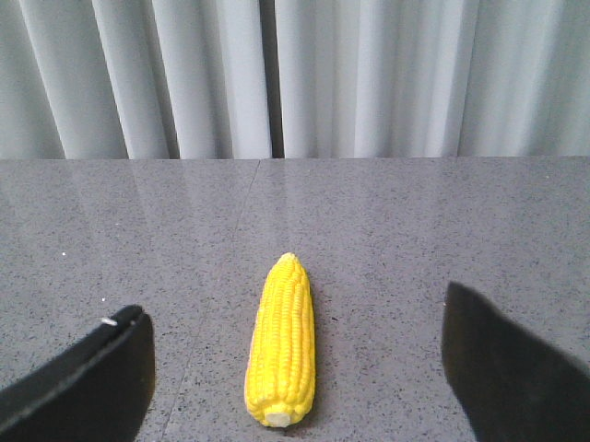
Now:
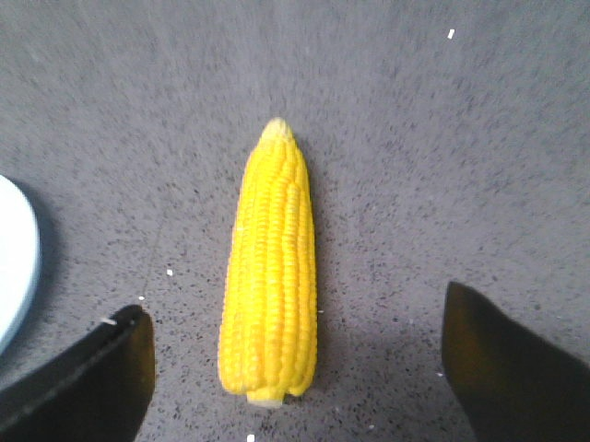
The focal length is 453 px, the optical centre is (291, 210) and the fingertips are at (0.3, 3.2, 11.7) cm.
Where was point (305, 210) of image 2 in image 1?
[307, 300]
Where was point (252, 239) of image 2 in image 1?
[270, 312]
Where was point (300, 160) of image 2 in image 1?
[304, 273]
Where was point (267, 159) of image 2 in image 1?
[282, 269]
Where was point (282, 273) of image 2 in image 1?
[291, 330]
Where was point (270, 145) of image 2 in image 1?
[284, 263]
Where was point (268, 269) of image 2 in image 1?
[282, 328]
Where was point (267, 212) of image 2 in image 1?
[281, 297]
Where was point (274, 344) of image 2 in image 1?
[285, 369]
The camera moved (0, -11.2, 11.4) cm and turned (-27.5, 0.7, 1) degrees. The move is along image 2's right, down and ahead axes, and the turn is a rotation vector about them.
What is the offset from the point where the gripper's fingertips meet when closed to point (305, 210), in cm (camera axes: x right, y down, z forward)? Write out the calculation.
In image 1: (307, 300)
Lens distortion: small
Corrected for the turn = (307, 300) rotated by (27.5, -0.7, -1) degrees = (301, 78)
Parallax in y = 78 - 210 = -132 px
Pixels from centre = 78 - 210 = -132 px
Depth = (focal length · move down - pixels from centre · move ahead) / parallax = (453 · (-11.2) - (-132) · 11.4) / (-132) = (-5073.6 - (-1504.8)) / (-132) = -3568.8 / (-132) = 27.0 cm
Right of the camera = (x - centre x) · depth / focal length = (305 - 291) · 27.0 / 453 = 0.8 cm
Down from the camera = (y - centre y) · depth / focal length = (210 - 210) · 27.0 / 453 = 0.0 cm
From the fingertips = (right, down, depth) - fingertips = (0.8, 0.0, 27.0) - (0.3, 3.2, 11.7) = (0.5, -3.2, 15.3) cm
Between the fingers? no
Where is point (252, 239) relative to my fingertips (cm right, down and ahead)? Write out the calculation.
In image 1: (270, 312)
Lens distortion: small
Corrected for the turn = (270, 312) rotated by (27.5, -0.7, -1) degrees = (264, 91)
Parallax in y = 91 - 239 = -148 px
Pixels from centre = 91 - 210 = -119 px
Depth = (focal length · move down - pixels from centre · move ahead) / parallax = (453 · (-11.2) - (-119) · 11.4) / (-148) = (-5073.6 - (-1356.6)) / (-148) = -3717 / (-148) = 25.1 cm
Right of the camera = (x - centre x) · depth / focal length = (252 - 291) · 25.1 / 453 = -2.2 cm
Down from the camera = (y - centre y) · depth / focal length = (239 - 210) · 25.1 / 453 = 1.6 cm
From the fingertips = (right, down, depth) - fingertips = (-2.2, 1.6, 25.1) - (0.3, 3.2, 11.7) = (-2.5, -1.6, 13.4) cm
Between the fingers? no
